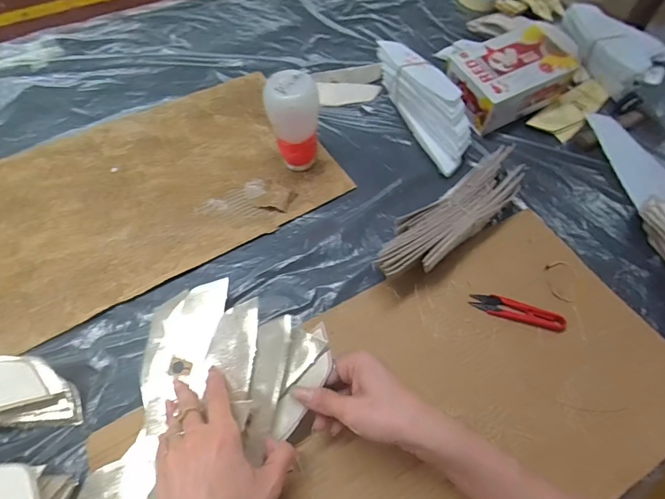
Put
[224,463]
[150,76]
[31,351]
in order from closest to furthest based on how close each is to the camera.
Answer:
[224,463]
[31,351]
[150,76]

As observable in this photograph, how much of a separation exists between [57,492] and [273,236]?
1.066 ft

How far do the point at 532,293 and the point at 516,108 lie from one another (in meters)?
0.284

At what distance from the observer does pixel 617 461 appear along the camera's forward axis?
0.388 m

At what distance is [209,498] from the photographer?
28.7cm

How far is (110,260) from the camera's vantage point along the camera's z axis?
19.31 inches

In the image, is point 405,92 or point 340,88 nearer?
point 405,92

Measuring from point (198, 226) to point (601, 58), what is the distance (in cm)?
68.9

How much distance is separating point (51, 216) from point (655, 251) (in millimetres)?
772

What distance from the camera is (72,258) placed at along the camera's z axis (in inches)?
19.27

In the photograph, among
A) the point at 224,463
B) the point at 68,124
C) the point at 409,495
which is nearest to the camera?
the point at 224,463

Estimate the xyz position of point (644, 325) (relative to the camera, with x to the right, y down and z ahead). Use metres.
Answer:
(0.350, 0.085, 0.461)

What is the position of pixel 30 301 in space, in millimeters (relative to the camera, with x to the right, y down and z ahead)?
(-339, 59, 461)

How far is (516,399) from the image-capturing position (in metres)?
0.418

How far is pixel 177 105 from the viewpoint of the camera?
629 mm

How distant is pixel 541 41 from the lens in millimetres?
616

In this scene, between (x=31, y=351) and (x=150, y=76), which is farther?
(x=150, y=76)

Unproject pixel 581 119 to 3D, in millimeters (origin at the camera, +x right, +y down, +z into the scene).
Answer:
(394, -205, 650)

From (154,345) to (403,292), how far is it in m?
0.275

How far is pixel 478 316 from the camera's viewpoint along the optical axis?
1.526 feet

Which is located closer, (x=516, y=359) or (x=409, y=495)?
(x=409, y=495)

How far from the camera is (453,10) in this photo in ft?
2.633

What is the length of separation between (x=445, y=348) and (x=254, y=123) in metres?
0.414
